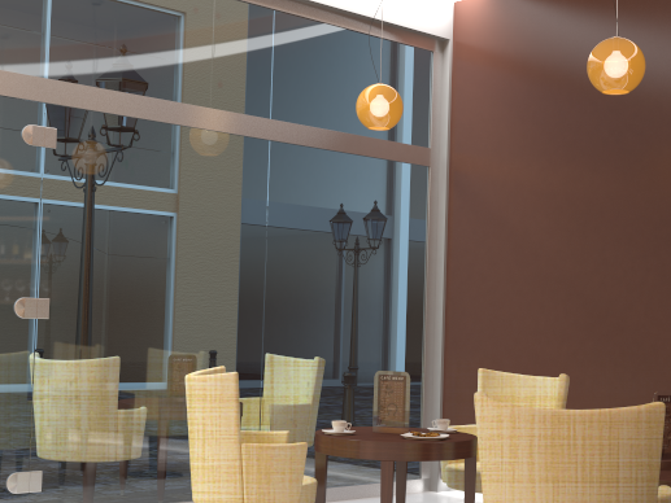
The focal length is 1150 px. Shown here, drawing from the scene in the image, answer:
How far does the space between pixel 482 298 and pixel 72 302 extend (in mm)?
3127

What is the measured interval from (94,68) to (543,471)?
418cm

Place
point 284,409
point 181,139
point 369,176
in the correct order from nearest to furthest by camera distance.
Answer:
point 181,139, point 284,409, point 369,176

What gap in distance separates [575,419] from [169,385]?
385cm

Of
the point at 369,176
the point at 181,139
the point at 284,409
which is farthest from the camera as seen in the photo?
the point at 369,176

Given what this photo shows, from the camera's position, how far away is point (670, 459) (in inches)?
192

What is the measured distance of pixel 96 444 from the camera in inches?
274

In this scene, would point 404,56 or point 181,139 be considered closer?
point 181,139

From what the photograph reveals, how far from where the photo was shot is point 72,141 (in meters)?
6.93

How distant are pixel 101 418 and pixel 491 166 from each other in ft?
11.3

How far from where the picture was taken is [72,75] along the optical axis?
6939 millimetres

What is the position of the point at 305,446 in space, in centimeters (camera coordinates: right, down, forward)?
(-14, 95, 559)

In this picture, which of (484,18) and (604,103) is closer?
(604,103)

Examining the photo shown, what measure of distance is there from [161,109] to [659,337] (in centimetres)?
349

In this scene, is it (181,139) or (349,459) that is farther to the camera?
(349,459)

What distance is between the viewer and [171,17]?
291 inches

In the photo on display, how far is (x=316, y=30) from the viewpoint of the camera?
8179mm

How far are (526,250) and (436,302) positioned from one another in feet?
3.09

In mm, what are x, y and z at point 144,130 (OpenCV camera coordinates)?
(-1183, -754, 7248)

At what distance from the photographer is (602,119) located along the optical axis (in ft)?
25.6

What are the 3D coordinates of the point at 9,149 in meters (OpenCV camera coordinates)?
(-1.85, -0.58, 6.67)

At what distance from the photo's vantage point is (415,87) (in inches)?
347

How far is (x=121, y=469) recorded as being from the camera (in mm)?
7070
